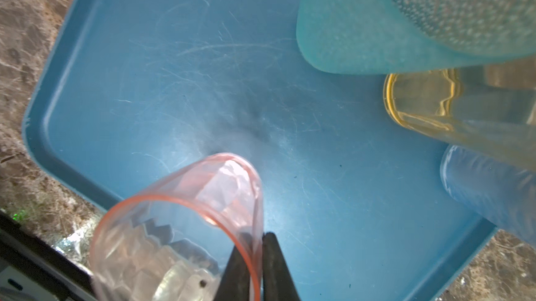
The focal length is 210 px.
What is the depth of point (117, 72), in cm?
17.1
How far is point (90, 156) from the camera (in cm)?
18.4
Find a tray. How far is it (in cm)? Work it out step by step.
Location: (178, 77)
Opposite edges: (71, 9), (462, 205)
Apparent span = √((462 - 71)² + (205 - 9)²) = 437 px
Actual span ≈ 35.7 cm
Distance from the camera = focal length · actual span / apparent span = 210 · 35.7 / 437 = 17.2 cm
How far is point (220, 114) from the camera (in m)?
0.174
